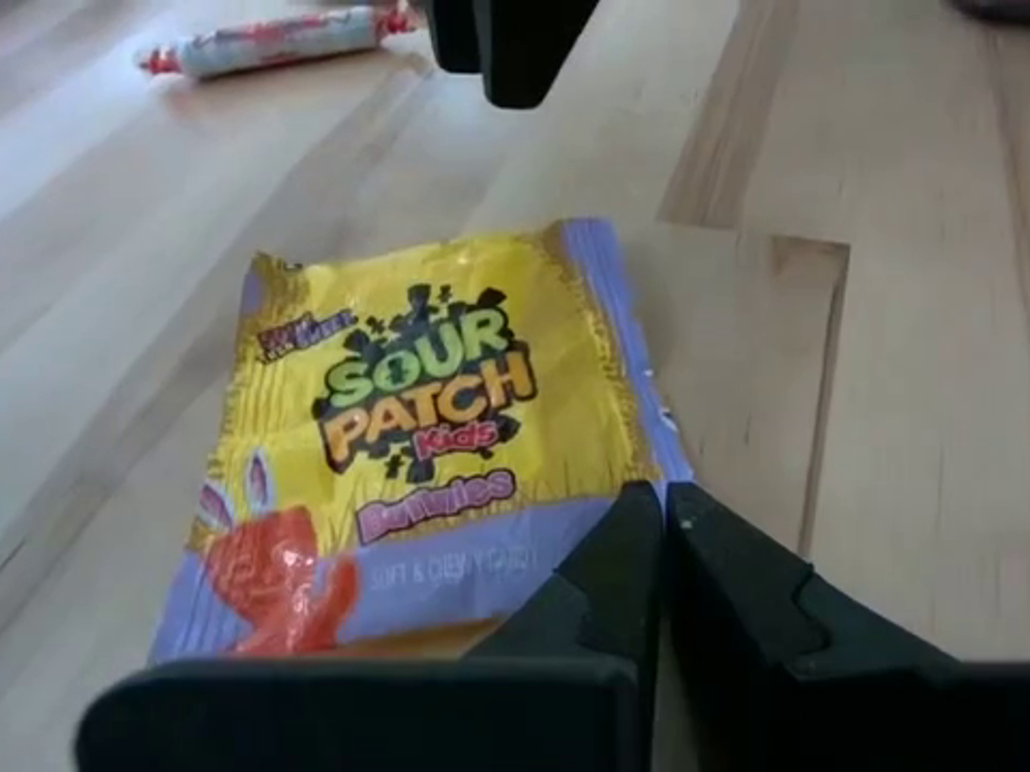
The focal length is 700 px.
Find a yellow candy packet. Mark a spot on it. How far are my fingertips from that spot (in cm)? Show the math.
Where the fingertips would meet: pixel (665, 513), depth: about 11.0 cm
Yellow candy packet: pixel (445, 417), depth: about 11.5 cm
Forward = object depth - fingertip depth = 11.5 - 11.0 = 0.5 cm
Right of the fingertips: about -3.6 cm
Down from the fingertips: about -1.5 cm
Distance = sqrt(forward^2 + right^2 + down^2) = sqrt(0.5^2 + (-3.6)^2 + (-1.5)^2) = 3.9 cm
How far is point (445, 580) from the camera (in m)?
0.10
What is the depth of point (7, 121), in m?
0.22
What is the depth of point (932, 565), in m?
0.10
